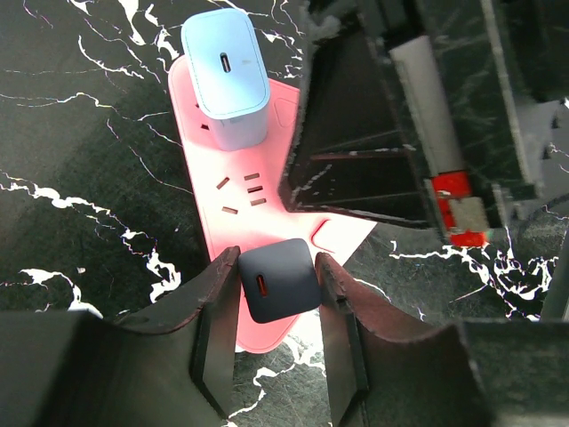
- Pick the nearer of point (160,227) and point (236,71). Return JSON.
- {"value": "point (236,71)"}
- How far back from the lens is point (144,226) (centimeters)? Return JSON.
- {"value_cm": 18.4}
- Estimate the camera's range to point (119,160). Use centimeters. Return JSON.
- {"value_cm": 18.6}
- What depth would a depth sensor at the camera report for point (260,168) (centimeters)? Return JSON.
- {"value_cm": 16.7}
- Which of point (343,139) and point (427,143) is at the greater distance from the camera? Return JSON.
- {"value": "point (343,139)"}
